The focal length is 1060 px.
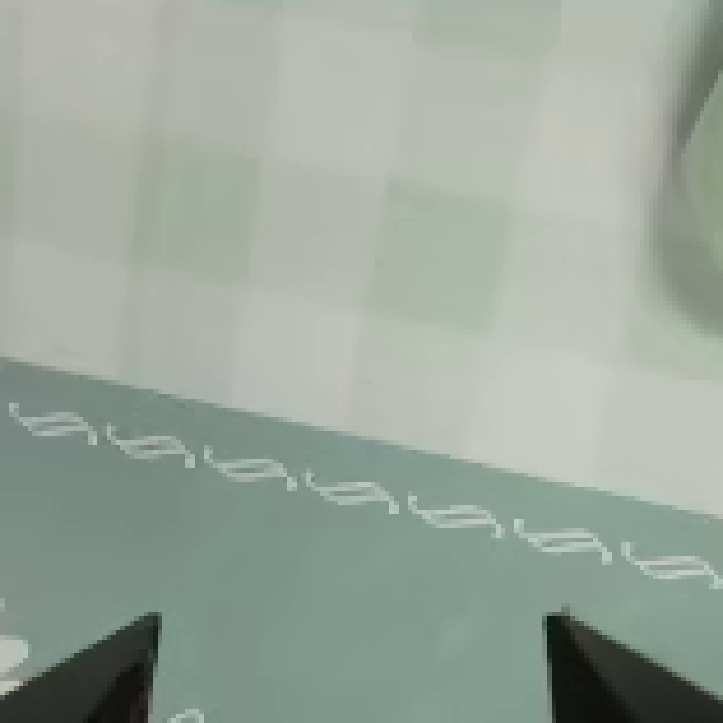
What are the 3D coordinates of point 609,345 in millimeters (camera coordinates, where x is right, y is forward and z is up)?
(76, 330, 5)

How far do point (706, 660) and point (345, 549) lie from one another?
0.407ft

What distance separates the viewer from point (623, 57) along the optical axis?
314mm

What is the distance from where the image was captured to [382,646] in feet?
1.19

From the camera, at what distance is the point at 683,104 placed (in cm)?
31.4

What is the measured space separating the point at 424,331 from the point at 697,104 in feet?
0.34

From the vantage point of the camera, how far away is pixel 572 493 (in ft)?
1.12

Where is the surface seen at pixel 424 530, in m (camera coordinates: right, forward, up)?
(0.021, 0.351, -0.056)

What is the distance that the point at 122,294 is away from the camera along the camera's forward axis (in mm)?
351

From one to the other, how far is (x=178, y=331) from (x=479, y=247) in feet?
0.33

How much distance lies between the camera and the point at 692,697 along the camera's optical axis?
0.15m

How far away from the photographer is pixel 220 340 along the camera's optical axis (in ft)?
1.15

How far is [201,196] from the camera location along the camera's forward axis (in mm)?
341

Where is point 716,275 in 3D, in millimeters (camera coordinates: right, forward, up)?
(106, 322, 25)

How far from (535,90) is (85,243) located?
150mm

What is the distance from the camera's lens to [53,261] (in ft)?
1.16

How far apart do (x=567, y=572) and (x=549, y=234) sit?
110 mm

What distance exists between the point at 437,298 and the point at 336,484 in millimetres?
71
